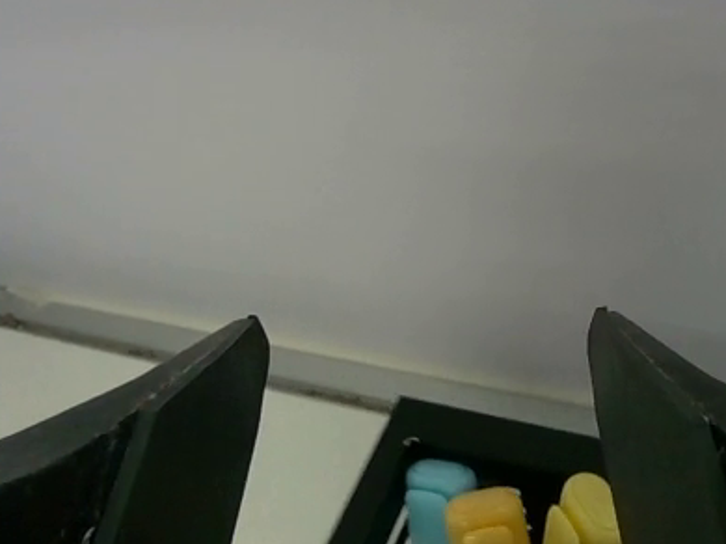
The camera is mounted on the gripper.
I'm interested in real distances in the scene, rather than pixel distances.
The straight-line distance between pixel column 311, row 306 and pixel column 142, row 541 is 35.4 cm.
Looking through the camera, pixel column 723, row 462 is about 7.6 cm away.
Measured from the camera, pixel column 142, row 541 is 9.6 cm away.
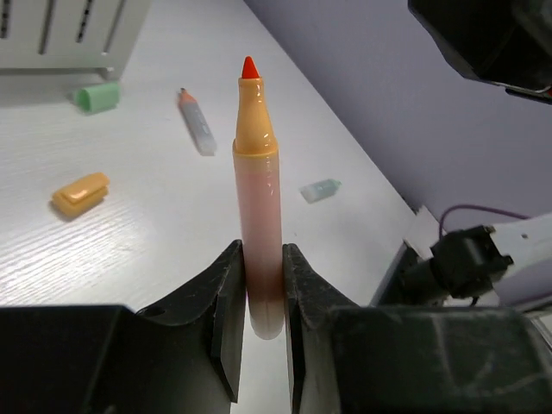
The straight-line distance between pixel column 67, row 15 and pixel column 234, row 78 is 29.4 cm.
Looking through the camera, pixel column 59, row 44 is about 30.7 cm away.
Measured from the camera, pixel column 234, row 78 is 55.7 cm away.
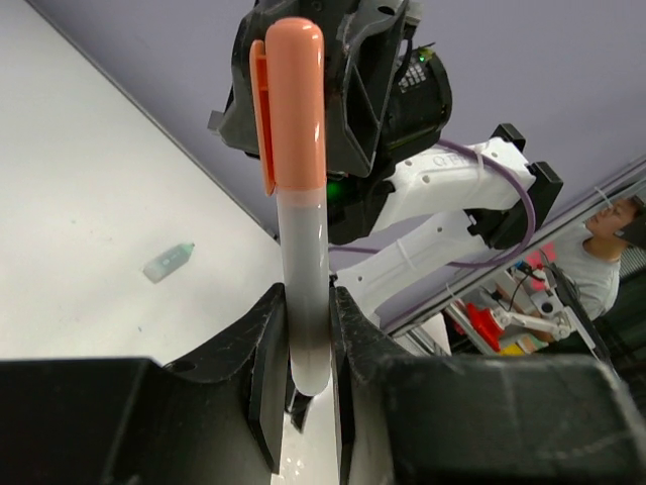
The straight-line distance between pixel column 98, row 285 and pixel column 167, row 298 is 8.5 cm.
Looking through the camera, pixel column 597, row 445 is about 3.1 cm away.
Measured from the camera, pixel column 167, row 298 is 50.2 cm away.
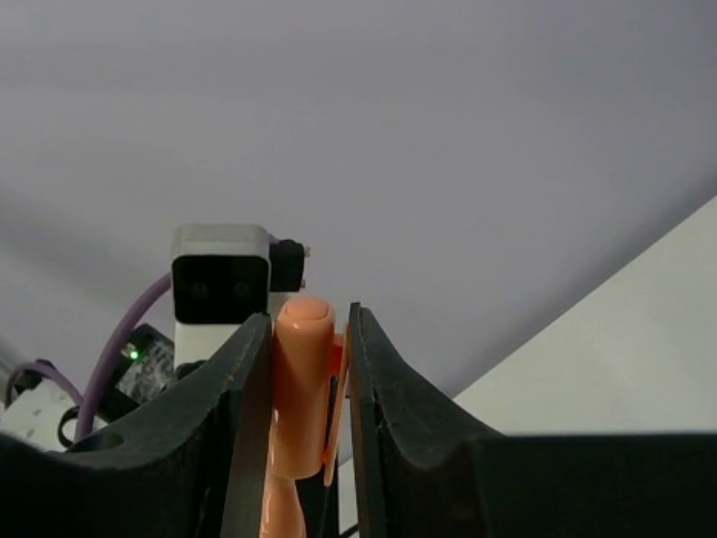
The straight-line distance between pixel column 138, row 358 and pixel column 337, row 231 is 39.2 cm.
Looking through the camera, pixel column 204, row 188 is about 64.7 cm away.
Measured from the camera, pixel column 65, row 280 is 68.2 cm away.
